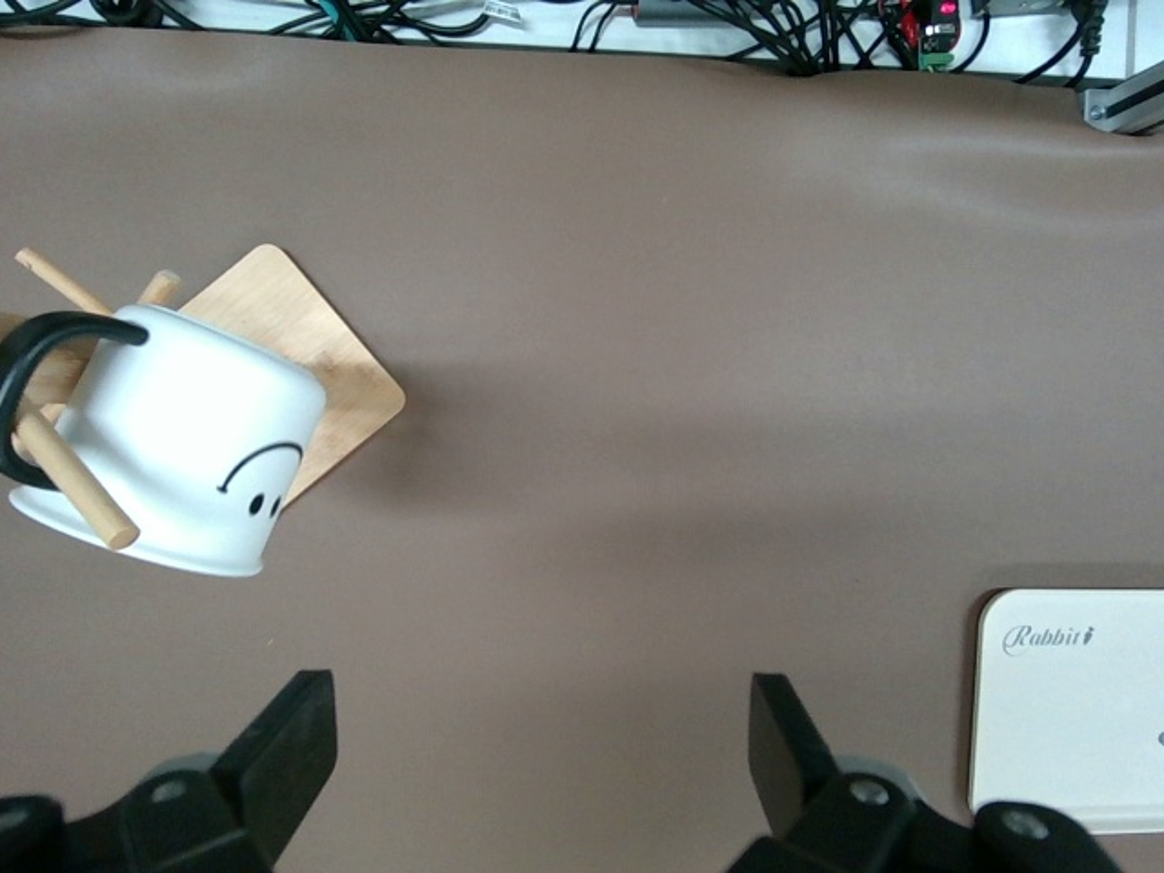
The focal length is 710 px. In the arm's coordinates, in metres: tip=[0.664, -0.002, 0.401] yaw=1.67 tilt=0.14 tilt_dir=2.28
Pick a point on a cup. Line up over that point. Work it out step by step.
Cup: at (188, 419)
Where the gripper would land: (520, 517)
Gap right in the picture ≈ -0.125 m
Gap up in the picture ≈ 0.074 m
Picture right, in the arm's axes = (cos(yaw), sin(yaw)) = (cos(1.67), sin(1.67)) = (-0.099, 0.995)
Picture up, in the arm's axes = (-sin(yaw), cos(yaw)) = (-0.995, -0.099)
Move = gap right * picture right + gap up * picture up = -0.125 * (-0.099, 0.995) + 0.074 * (-0.995, -0.099) = (-0.061, -0.132) m
Goal = tip + move = (0.664, -0.002) + (-0.061, -0.132) = (0.603, -0.134) m
Length of the move = sqrt((-0.061)^2 + (-0.132)^2) = 0.145 m
Lined up already (within 0.02 m)? 0.145 >= 0.02, so no
